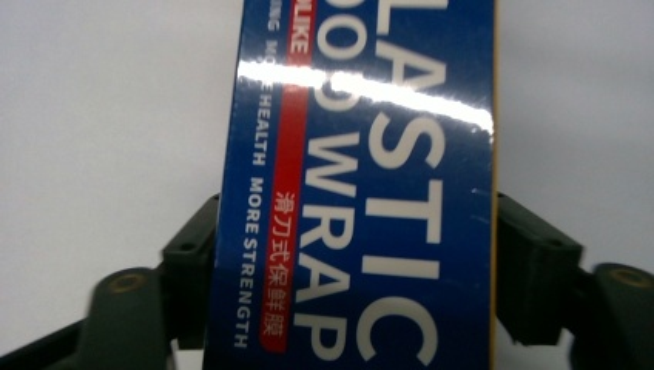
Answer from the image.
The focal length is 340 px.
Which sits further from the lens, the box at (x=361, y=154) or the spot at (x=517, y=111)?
It would be the spot at (x=517, y=111).
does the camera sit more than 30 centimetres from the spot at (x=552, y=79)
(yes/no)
no
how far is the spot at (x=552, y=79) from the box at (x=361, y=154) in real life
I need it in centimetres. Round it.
Estimated: 11 centimetres.
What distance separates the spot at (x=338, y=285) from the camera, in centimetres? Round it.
That's 6 centimetres.
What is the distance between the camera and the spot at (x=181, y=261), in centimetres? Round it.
The camera is 6 centimetres from the spot at (x=181, y=261).
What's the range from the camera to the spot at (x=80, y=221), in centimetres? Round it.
The spot at (x=80, y=221) sits about 13 centimetres away.
